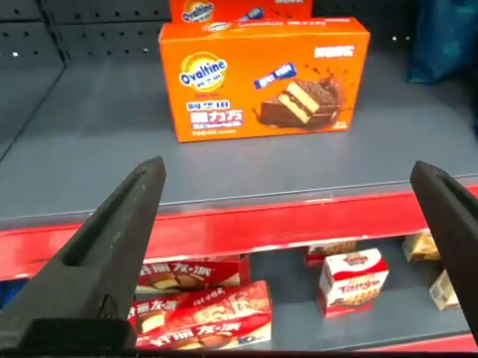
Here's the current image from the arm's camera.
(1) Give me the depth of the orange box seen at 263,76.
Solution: 11.3 in
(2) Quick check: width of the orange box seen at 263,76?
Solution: 4.1 in
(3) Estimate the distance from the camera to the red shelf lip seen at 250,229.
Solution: 10.8 in
